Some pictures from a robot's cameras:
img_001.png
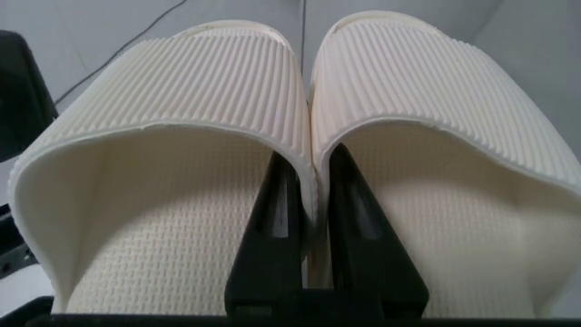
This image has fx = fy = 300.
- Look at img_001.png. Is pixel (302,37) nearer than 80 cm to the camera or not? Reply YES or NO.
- YES
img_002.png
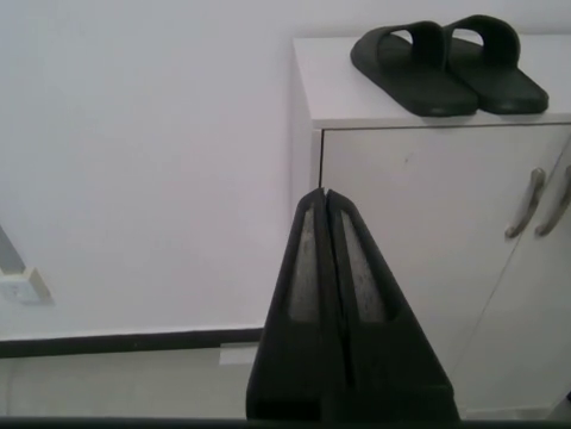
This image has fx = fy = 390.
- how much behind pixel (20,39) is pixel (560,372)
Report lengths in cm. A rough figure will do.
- 11 cm
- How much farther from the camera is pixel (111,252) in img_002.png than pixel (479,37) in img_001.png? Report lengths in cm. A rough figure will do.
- 34 cm
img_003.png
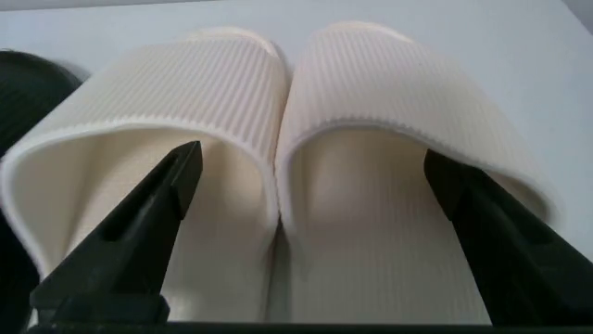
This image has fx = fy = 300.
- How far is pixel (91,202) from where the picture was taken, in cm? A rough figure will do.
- 14 cm
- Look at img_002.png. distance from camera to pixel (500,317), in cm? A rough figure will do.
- 53 cm
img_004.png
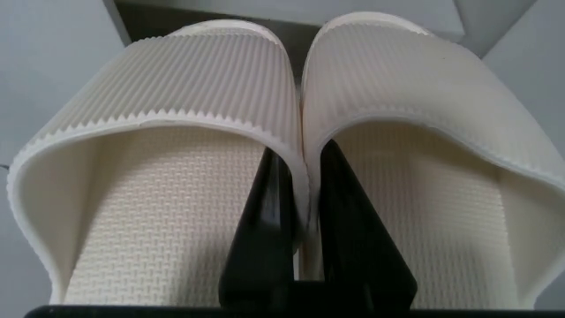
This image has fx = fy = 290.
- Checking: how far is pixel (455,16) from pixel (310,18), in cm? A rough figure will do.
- 13 cm
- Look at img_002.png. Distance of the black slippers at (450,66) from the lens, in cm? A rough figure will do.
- 39 cm
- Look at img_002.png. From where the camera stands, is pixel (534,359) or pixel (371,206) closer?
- pixel (371,206)
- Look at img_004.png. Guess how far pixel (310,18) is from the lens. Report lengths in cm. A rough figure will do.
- 22 cm
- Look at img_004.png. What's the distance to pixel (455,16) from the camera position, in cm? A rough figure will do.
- 24 cm
